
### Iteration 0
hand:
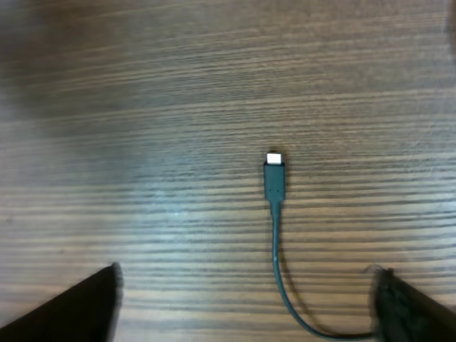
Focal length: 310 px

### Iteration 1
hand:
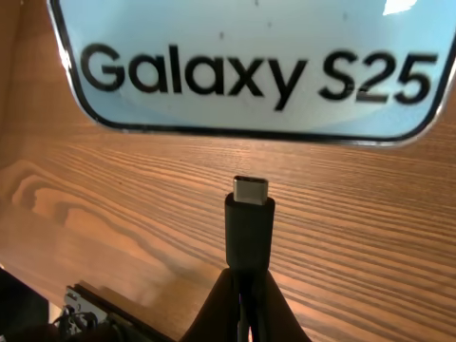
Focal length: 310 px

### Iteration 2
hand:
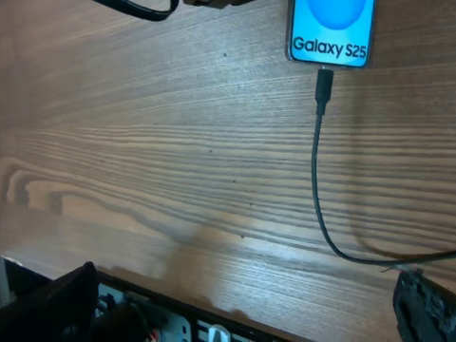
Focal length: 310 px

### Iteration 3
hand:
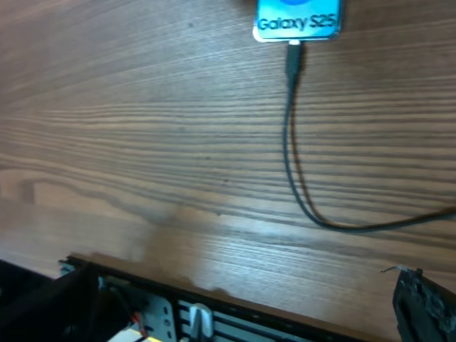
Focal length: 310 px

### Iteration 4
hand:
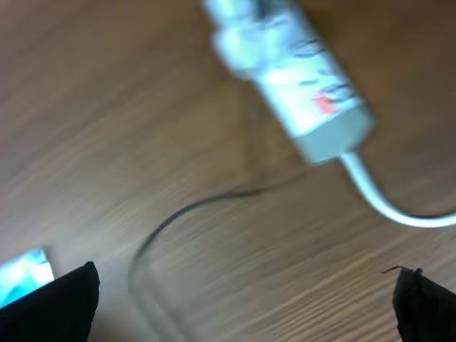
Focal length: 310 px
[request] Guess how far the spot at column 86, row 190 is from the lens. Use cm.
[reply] Around 35.5 centimeters.
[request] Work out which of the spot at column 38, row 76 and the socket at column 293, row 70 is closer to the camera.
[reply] The socket at column 293, row 70.
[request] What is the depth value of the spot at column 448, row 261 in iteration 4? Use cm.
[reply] Around 26.0 centimeters.
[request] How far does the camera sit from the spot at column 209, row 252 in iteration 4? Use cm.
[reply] Around 31.2 centimeters.
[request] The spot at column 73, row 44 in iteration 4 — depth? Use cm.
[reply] Around 38.6 centimeters.
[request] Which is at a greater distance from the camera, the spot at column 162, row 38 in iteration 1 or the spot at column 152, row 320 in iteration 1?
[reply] The spot at column 152, row 320 in iteration 1.
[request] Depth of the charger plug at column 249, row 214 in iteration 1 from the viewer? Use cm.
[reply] Around 8.0 centimeters.
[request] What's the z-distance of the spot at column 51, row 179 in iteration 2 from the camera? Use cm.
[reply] Around 55.7 centimeters.
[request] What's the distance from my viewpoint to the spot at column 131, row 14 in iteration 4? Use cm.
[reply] Around 37.2 centimeters.
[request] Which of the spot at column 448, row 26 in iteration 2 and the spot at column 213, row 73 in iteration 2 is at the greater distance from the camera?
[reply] The spot at column 213, row 73 in iteration 2.
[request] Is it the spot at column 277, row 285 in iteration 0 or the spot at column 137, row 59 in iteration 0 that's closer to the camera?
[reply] The spot at column 137, row 59 in iteration 0.
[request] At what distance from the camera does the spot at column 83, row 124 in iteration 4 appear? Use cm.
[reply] Around 36.8 centimeters.
